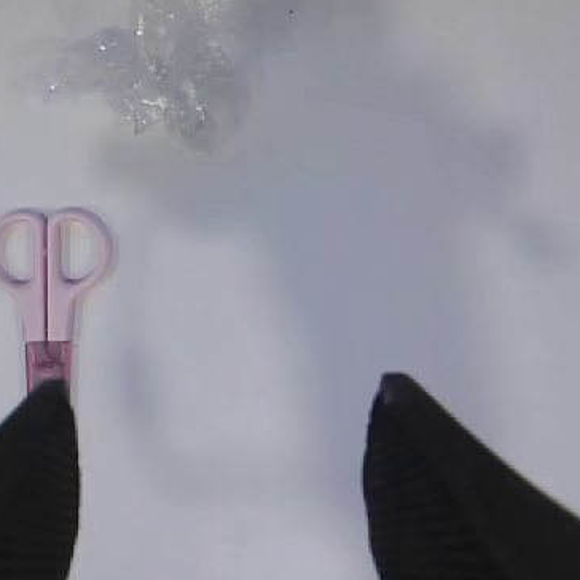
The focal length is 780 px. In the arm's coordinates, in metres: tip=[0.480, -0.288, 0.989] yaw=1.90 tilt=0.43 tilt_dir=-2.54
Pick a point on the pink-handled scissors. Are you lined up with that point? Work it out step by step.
Pink-handled scissors: at (48, 281)
Going straight down, the gripper lands at: (268, 291)
Gap right in the picture ≈ -0.092 m
Gap up in the picture ≈ 0.004 m
Picture right, in the arm's axes = (cos(yaw), sin(yaw)) = (cos(1.90), sin(1.90)) = (-0.323, 0.946)
Picture up, in the arm's axes = (-sin(yaw), cos(yaw)) = (-0.946, -0.323)
Move = gap right * picture right + gap up * picture up = -0.092 * (-0.323, 0.946) + 0.004 * (-0.946, -0.323) = (0.026, -0.088) m
New position = tip + move = (0.480, -0.288) + (0.026, -0.088) = (0.506, -0.376) m
Length of the move = sqrt(0.026^2 + (-0.088)^2) = 0.092 m
Lined up (within 0.02 m)? 0.092 >= 0.02, so no
